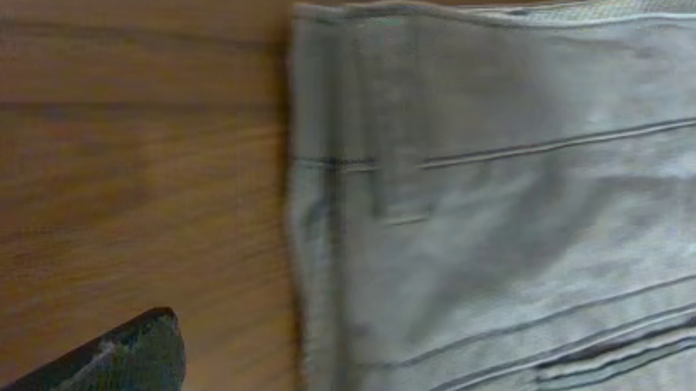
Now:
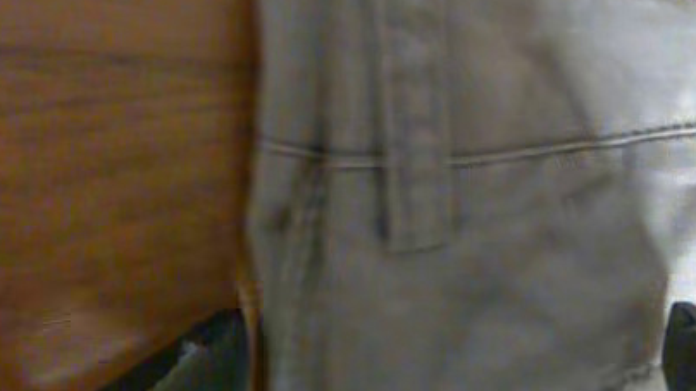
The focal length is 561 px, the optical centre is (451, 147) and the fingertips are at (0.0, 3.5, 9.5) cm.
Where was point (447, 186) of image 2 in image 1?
[420, 182]
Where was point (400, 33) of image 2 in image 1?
[383, 83]
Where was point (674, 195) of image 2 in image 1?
[588, 184]
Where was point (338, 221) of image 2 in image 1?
[349, 211]
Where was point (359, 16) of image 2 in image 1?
[355, 73]
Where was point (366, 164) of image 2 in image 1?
[363, 169]
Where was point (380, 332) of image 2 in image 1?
[379, 287]
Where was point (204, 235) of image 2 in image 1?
[257, 227]
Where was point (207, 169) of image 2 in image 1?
[256, 180]
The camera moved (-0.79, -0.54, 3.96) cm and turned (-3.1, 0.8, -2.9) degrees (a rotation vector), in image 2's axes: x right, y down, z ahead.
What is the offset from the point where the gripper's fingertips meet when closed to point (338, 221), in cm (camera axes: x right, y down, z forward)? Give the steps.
Match in image 1: (349, 211)
Lens distortion: small
Without the rotation = (349, 211) rotated by (3.1, -0.8, 2.9) degrees = (339, 175)
Disparity in y = 175 − 221 = -46 px
Pixels from centre = 175 − 147 = 28 px
Depth = (focal length × move down − pixels from centre × move ahead) ÷ disparity = (561 × (-0.54) − 28 × 3.96) ÷ (-46) = (-302.94 − 110.88) ÷ (-46) = -413.82 ÷ (-46) = 9.0 cm
Right of the camera = (x − centre x) × depth ÷ focal length = (338 − 451) × 9.0 ÷ 561 = -1.8 cm
Down from the camera = (y − centre y) × depth ÷ focal length = (221 − 147) × 9.0 ÷ 561 = 1.2 cm
From the fingertips = (right, down, depth) − fingertips = (-1.8, 1.2, 9.0) − (0.0, 3.5, 9.5) = (-1.8, -2.3, -0.5) cm
Between the fingers? no
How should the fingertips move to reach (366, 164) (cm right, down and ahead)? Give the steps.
Match in image 1: (363, 169)
Lens distortion: small
Without the rotation = (363, 169) rotated by (3.1, -0.8, 2.9) degrees = (355, 134)
Disparity in y = 134 − 164 = -30 px
Pixels from centre = 134 − 147 = -13 px
Depth = (focal length × move down − pixels from centre × move ahead) ÷ disparity = (561 × (-0.54) − (-13) × 3.96) ÷ (-30) = (-302.94 − (-51.48)) ÷ (-30) = -251.46 ÷ (-30) = 8.4 cm
Right of the camera = (x − centre x) × depth ÷ focal length = (366 − 451) × 8.4 ÷ 561 = -1.3 cm
Down from the camera = (y − centre y) × depth ÷ focal length = (164 − 147) × 8.4 ÷ 561 = 0.3 cm
From the fingertips = (right, down, depth) − fingertips = (-1.3, 0.3, 8.4) − (0.0, 3.5, 9.5) = (-1.3, -3.2, -1.1) cm
Between the fingers? no
